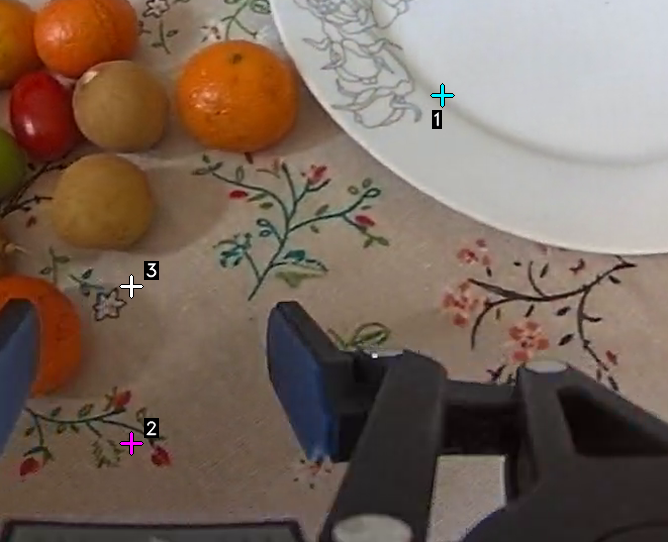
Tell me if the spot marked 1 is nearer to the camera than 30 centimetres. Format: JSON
{"estimate": true}
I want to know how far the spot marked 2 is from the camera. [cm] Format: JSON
{"estimate_cm": 18.9}
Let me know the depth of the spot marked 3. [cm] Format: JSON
{"estimate_cm": 20.5}
